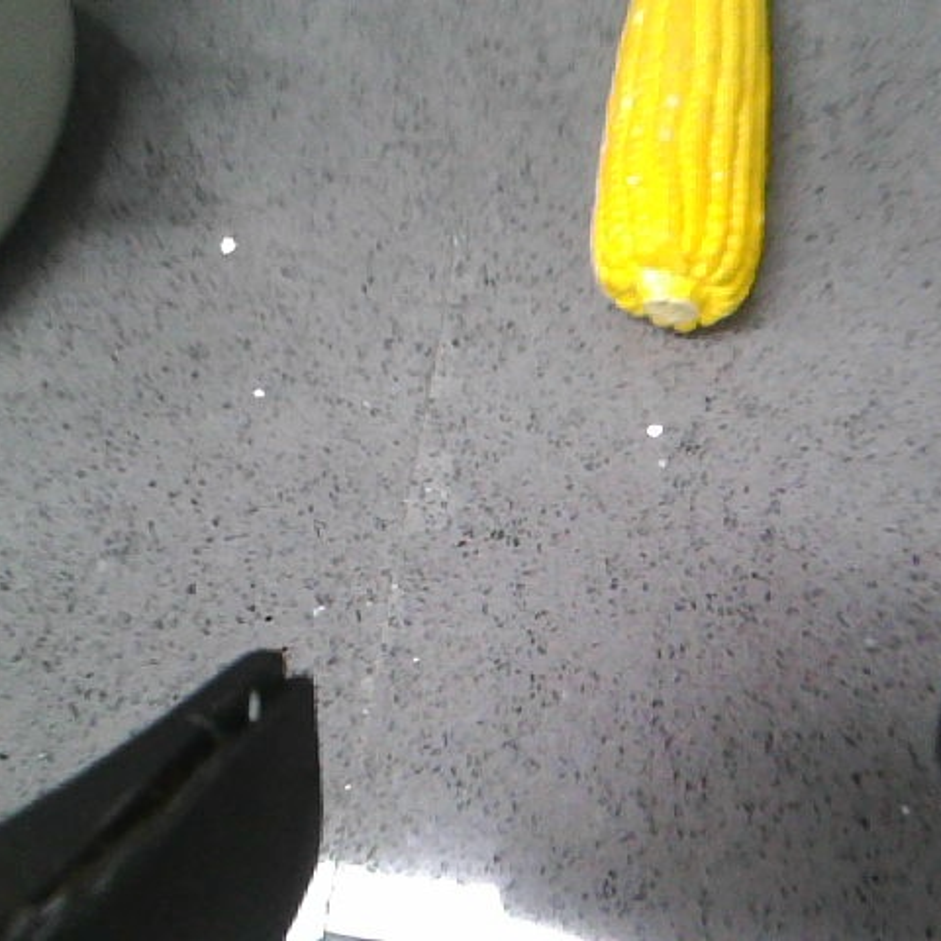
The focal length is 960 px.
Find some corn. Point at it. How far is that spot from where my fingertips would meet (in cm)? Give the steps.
Where the fingertips would meet: pixel (630, 712), depth ≈ 11.7 cm
Corn: pixel (683, 157), depth ≈ 27.8 cm
Forward = object depth − fingertip depth = 27.8 − 11.7 = 16.1 cm
Right of the fingertips ≈ 1.9 cm
Down from the fingertips ≈ -11.5 cm
Straight-line distance = √(forward² + right² + down²) = √(16.1² + 1.9² + (-11.5)²) = 19.9 cm
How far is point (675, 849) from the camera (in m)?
0.256
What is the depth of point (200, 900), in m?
0.089
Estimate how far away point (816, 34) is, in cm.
35.0
